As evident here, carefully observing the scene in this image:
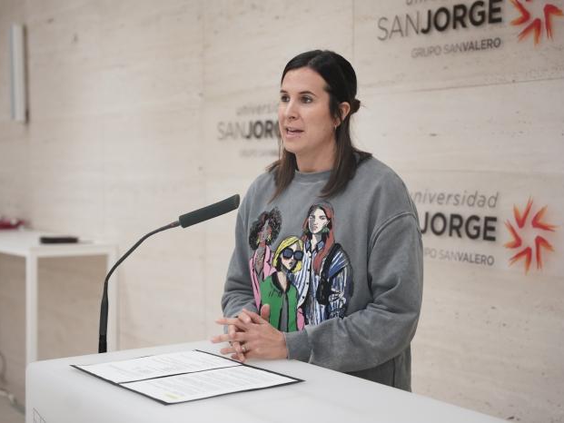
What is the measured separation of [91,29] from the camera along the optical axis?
13.4ft

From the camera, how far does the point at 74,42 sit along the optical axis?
167 inches

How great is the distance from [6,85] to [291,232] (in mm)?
3711

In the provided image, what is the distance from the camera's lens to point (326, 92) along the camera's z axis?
1850 mm

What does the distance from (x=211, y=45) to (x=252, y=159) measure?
1.92 feet

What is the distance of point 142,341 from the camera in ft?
12.4

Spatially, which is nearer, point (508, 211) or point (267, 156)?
point (508, 211)

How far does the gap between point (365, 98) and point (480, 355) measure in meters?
0.95

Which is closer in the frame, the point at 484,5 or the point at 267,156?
the point at 484,5

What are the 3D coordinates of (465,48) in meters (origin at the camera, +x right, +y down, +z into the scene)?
(0.55, -0.49, 2.31)

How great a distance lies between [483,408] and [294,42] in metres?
1.52

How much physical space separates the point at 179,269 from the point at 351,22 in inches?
57.7

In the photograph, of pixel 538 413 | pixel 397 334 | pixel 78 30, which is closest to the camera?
pixel 397 334

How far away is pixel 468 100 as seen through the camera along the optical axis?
230cm

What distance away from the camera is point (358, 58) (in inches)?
105

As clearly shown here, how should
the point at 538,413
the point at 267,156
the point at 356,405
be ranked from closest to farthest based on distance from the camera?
the point at 356,405, the point at 538,413, the point at 267,156

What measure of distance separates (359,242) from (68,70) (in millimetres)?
3075

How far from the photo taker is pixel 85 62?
4155 mm

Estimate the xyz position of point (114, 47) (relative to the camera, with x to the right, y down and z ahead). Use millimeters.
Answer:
(-862, -846, 3914)

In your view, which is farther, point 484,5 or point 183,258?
point 183,258

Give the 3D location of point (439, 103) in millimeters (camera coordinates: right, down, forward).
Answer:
(490, -335, 2381)

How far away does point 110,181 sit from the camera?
13.1ft

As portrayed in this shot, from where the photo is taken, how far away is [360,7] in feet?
8.76
